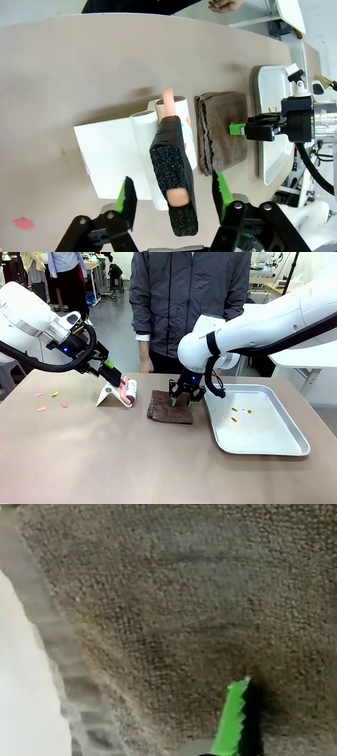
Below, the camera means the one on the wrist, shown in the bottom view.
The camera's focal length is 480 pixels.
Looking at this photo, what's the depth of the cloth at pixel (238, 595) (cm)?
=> 13.8 cm
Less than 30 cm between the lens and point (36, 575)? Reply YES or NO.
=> YES
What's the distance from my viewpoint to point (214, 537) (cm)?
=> 13.0 cm
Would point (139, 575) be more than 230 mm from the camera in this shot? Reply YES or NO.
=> NO
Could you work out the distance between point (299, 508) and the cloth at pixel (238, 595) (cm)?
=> 3.5 cm
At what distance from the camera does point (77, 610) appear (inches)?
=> 6.4 in
